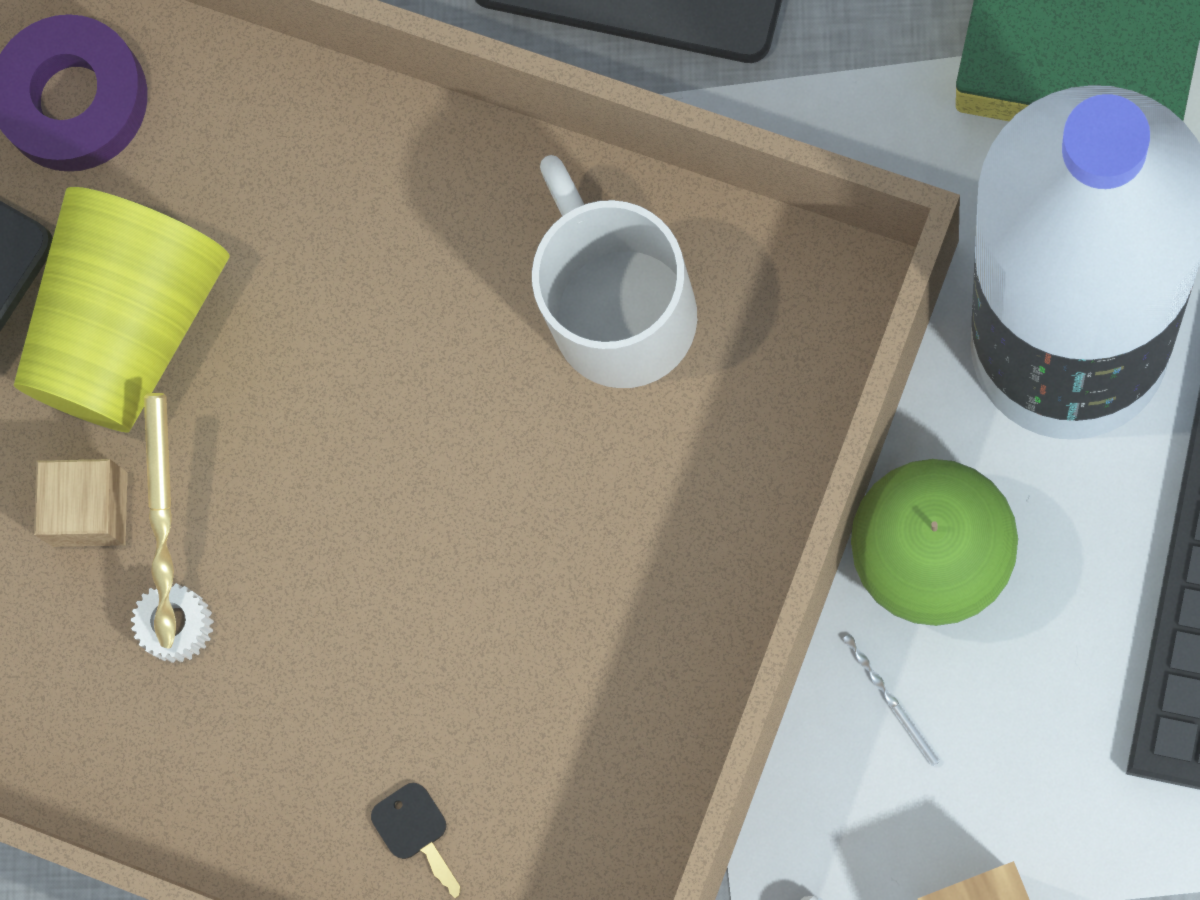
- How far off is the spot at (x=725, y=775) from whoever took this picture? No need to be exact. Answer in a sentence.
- By my estimate, the spot at (x=725, y=775) is 1.3m from the camera.
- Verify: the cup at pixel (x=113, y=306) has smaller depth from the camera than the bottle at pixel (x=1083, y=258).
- No
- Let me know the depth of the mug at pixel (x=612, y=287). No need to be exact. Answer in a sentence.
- From the viewpoint of this photo, the mug at pixel (x=612, y=287) is 1.4m away.
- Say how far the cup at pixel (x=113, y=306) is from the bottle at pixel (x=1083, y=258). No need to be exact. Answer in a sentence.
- From the cup at pixel (x=113, y=306) to the bottle at pixel (x=1083, y=258) it is 0.5m.
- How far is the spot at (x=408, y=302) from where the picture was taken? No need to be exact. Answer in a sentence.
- The picture puts the spot at (x=408, y=302) at a depth of 1.4m.
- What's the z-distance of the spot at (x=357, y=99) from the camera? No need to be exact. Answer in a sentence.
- The range from the camera to the spot at (x=357, y=99) is 1.5m.
